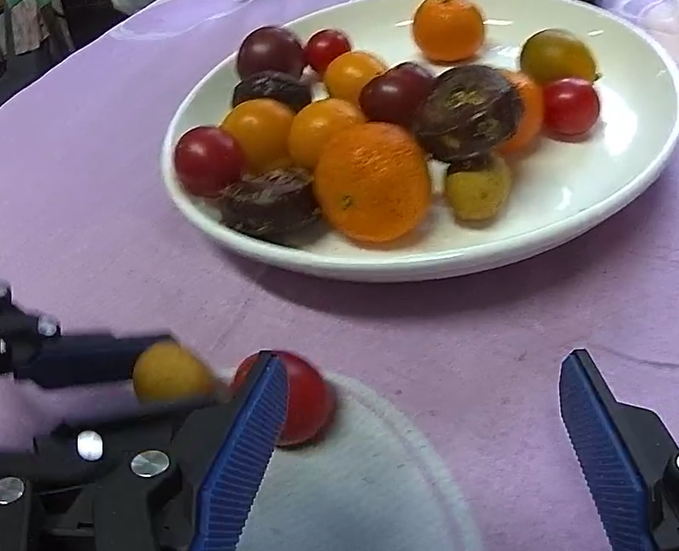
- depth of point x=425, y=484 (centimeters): 14.8
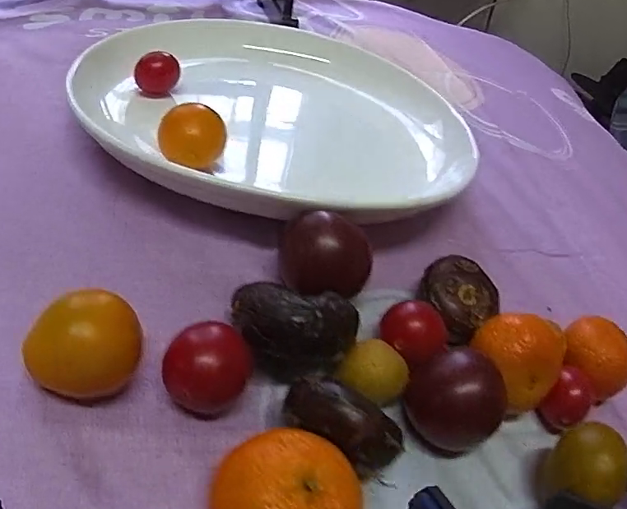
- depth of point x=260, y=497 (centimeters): 11.9
